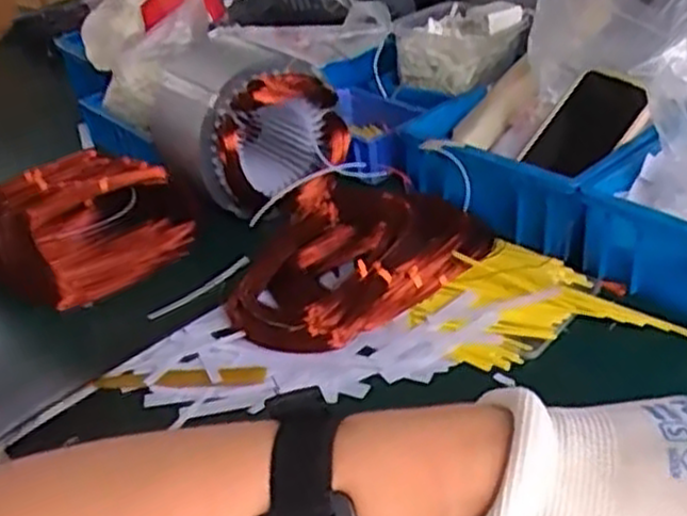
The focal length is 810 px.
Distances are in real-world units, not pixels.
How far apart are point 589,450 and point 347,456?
0.257 feet

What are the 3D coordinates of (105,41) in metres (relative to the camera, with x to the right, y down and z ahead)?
(-0.300, -0.274, 1.029)

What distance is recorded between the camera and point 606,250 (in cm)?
67.5

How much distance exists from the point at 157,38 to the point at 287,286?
1.258 feet

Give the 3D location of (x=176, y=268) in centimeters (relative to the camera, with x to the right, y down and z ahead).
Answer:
(-15.1, 0.9, 73.7)

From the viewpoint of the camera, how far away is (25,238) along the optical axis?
75.0cm

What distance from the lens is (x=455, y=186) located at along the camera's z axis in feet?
2.587

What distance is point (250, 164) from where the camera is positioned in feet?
2.501

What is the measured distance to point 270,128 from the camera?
2.428 feet

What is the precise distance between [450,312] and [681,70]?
1.000 ft

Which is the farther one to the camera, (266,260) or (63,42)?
(63,42)

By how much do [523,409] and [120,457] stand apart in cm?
14.6

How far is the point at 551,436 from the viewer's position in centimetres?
25.7

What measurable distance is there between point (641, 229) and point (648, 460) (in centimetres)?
42.3

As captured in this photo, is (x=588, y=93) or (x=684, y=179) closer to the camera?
(x=684, y=179)

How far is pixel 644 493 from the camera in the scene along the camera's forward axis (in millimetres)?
239

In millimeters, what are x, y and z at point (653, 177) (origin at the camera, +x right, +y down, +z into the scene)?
(268, -69, 697)

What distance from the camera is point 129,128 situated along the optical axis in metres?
0.975

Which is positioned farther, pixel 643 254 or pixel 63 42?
pixel 63 42

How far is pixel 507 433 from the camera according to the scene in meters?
0.263

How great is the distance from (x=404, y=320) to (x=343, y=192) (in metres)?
0.174

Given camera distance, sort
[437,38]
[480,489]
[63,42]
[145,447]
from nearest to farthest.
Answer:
[480,489] → [145,447] → [437,38] → [63,42]

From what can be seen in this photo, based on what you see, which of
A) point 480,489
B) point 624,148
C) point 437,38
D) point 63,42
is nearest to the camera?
point 480,489
